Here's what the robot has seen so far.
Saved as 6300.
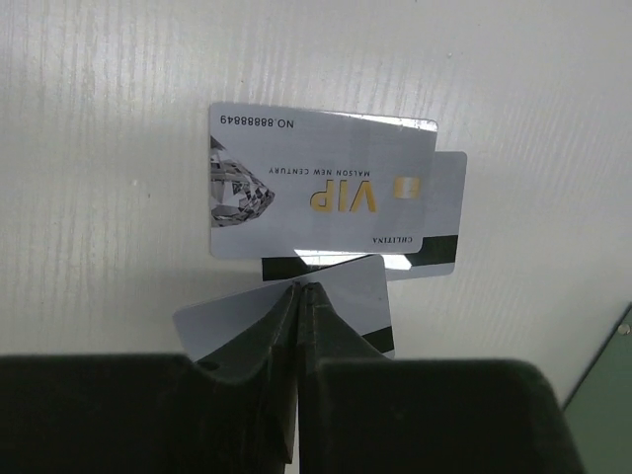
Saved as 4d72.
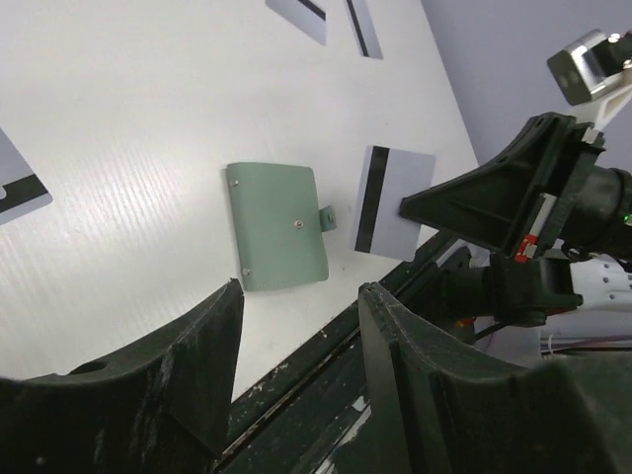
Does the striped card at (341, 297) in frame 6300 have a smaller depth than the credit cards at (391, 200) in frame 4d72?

yes

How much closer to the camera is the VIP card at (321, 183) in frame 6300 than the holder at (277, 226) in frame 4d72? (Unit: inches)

7.0 inches

